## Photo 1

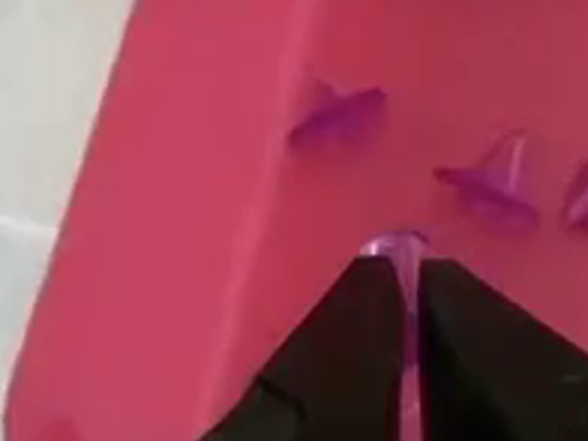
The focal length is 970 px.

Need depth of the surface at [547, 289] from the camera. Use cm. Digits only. 20.0
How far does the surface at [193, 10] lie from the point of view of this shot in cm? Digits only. 17.9
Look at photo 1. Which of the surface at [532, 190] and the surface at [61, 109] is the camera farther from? surface at [61, 109]
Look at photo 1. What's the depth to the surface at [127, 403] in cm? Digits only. 17.6
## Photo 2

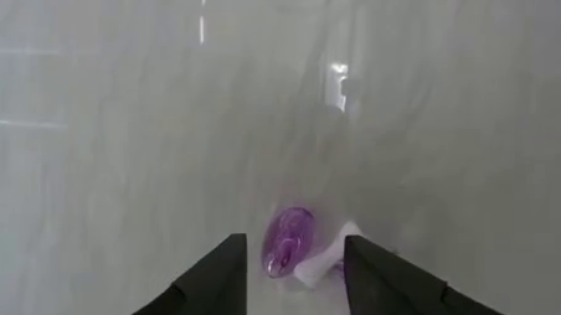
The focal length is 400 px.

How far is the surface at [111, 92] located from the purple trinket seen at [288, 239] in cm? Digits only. 7.5
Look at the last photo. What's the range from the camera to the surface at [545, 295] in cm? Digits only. 12.9
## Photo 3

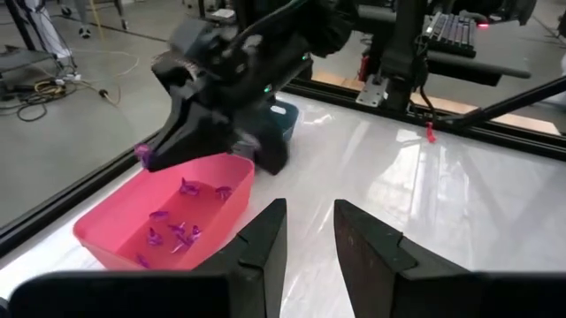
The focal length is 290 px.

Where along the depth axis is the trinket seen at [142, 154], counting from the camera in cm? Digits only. 26.5
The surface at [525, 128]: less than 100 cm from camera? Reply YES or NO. YES
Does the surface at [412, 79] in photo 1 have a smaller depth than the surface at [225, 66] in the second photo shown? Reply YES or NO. NO
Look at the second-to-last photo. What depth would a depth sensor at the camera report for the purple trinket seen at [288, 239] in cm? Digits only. 12.9
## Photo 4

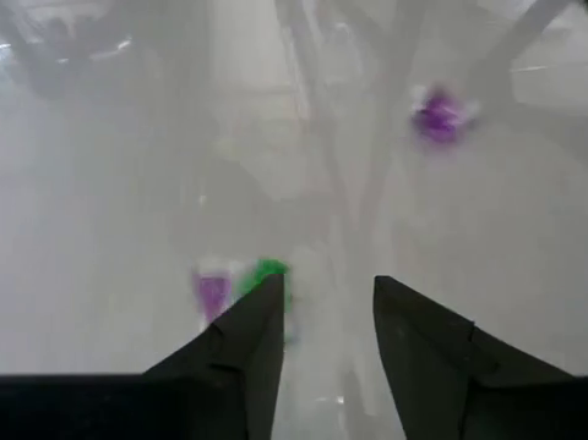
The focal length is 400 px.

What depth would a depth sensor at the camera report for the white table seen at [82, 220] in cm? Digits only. 18.3
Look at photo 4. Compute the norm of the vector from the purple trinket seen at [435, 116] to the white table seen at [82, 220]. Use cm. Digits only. 18.6
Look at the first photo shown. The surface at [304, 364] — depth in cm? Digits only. 7.9
